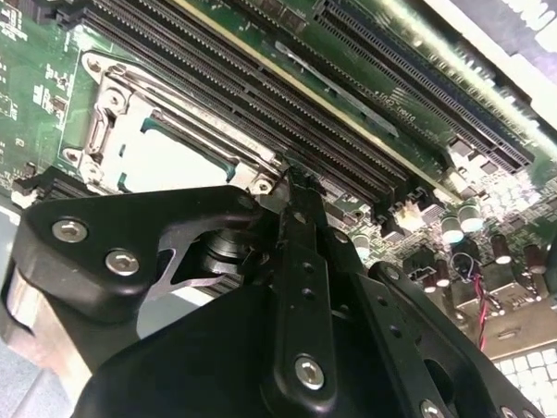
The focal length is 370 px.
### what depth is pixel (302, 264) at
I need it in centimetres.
about 9.0 centimetres

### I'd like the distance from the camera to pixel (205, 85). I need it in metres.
about 0.135 metres

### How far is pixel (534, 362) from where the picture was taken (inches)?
about 6.0 inches

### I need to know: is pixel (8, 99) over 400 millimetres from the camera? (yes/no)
no

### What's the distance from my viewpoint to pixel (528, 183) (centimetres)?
about 14.3 centimetres

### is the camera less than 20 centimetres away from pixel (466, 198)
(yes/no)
yes

